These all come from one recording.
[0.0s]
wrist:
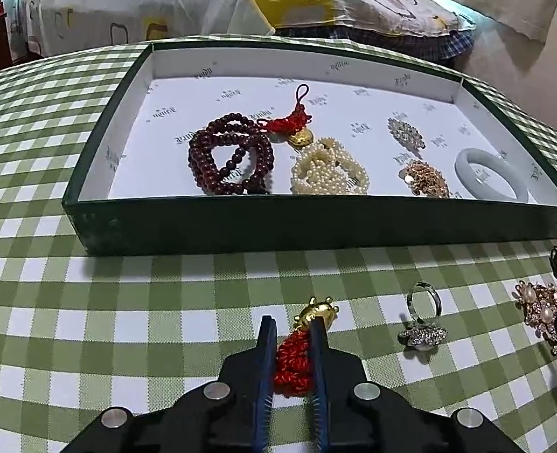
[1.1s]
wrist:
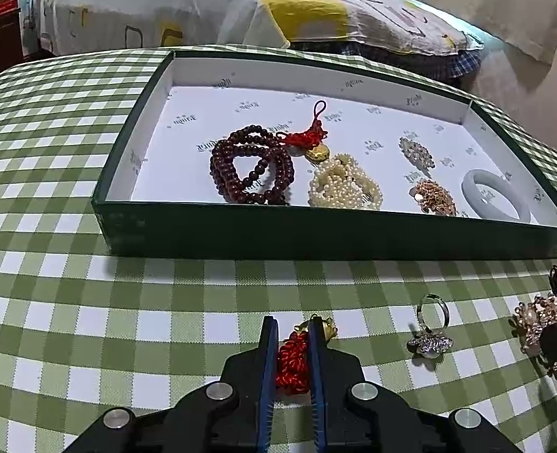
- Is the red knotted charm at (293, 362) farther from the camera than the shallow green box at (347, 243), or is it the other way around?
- the shallow green box
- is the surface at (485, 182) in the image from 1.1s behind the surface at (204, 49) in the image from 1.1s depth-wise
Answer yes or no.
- no
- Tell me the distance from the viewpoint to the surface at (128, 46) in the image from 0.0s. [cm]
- 33.8 cm
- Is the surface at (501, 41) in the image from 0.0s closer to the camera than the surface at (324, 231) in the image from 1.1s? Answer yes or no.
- no
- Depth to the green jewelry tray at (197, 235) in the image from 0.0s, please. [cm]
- 14.1 cm
